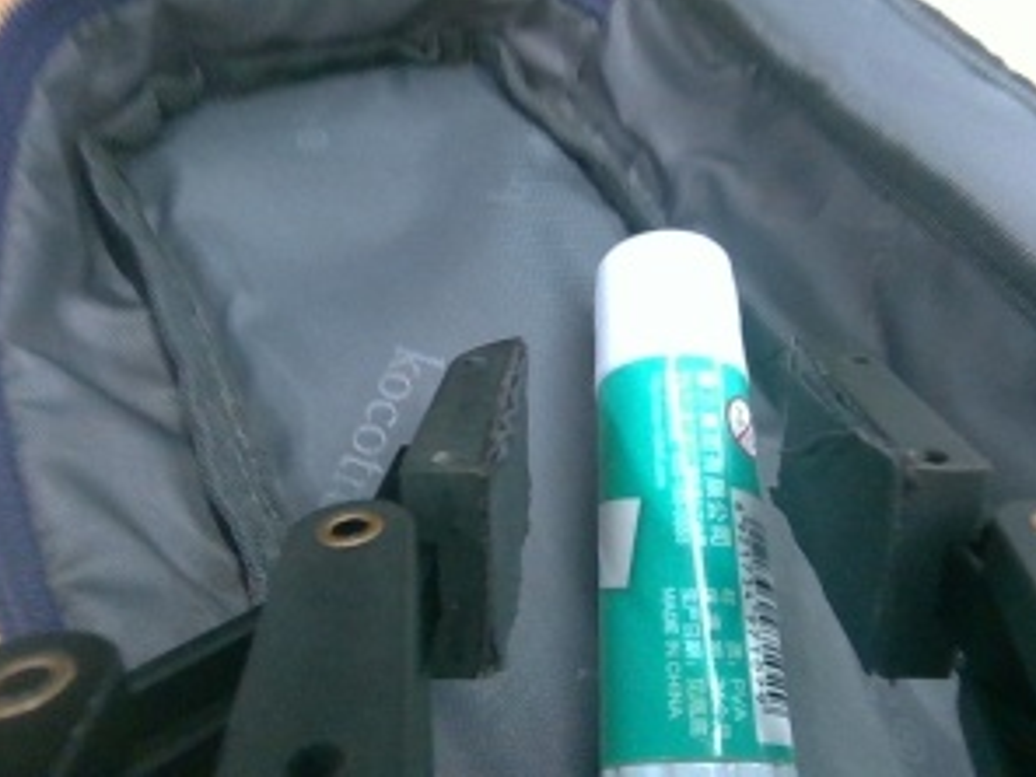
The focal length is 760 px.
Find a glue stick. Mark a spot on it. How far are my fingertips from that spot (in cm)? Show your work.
Where the fingertips would meet: pixel (653, 400), depth ≈ 11.2 cm
Glue stick: pixel (694, 715), depth ≈ 8.6 cm
Ahead = object depth − fingertip depth = 8.6 − 11.2 = -2.6 cm
Right of the fingertips ≈ 0.3 cm
Down from the fingertips ≈ 3.4 cm
Distance = √(ahead² + right² + down²) = √((-2.6)² + 0.3² + 3.4²) = 4.3 cm
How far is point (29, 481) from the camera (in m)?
0.095
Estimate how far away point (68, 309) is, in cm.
11.9
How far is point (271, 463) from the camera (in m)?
0.121
